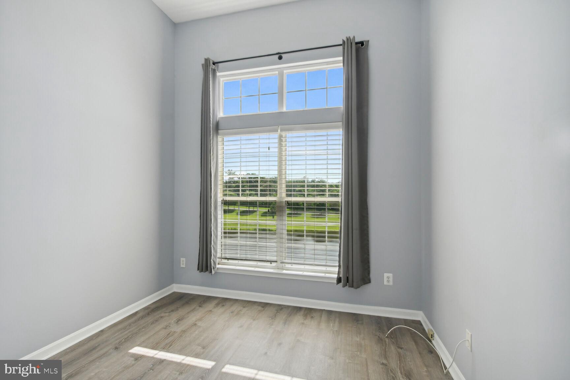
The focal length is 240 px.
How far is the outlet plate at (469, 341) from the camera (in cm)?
152.5
